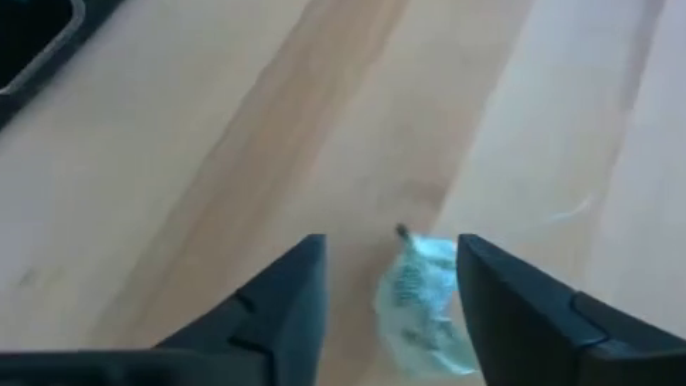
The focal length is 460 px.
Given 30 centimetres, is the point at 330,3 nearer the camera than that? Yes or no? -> Yes
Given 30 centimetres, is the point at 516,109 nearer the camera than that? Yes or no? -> Yes
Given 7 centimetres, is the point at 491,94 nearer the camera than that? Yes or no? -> No
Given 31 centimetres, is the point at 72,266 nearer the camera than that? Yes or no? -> Yes
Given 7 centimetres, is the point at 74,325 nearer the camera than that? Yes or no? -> No
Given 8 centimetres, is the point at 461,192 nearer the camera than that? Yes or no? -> No
